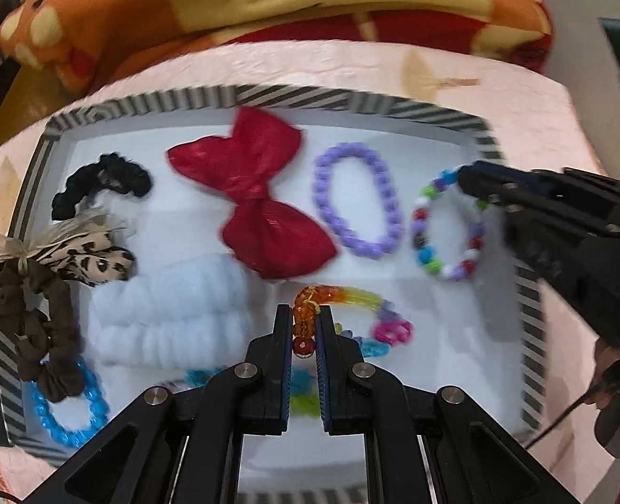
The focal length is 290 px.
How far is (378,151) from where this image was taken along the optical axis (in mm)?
189

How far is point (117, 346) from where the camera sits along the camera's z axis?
4.18 inches

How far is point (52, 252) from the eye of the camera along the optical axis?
0.11 meters

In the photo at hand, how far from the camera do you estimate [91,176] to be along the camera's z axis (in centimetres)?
12.9

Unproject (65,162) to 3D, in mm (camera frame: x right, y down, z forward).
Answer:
(-183, -66, 153)

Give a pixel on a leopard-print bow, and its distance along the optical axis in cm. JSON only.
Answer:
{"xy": [69, 254], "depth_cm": 11.8}

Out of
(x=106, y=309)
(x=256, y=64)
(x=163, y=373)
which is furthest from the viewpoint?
(x=256, y=64)

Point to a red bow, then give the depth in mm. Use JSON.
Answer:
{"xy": [253, 192], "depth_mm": 143}

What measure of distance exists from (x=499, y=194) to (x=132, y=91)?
0.24 m

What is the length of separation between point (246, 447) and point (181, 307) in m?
0.09

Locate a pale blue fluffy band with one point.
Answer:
(173, 311)

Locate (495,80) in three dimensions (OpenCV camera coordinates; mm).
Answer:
(209, -188, 233)

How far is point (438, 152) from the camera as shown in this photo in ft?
0.65

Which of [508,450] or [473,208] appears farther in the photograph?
[473,208]

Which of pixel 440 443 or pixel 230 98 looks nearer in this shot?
pixel 440 443

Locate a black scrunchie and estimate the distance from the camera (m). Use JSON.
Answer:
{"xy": [102, 183], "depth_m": 0.133}

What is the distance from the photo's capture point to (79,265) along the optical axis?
0.401 ft

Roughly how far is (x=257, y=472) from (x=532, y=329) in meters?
0.18

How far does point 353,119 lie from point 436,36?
16.2 cm

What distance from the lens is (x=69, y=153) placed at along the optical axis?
156mm

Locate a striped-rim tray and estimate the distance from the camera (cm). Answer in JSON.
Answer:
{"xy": [314, 98], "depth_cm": 16.4}

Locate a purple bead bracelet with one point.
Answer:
[357, 200]

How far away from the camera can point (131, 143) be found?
166mm
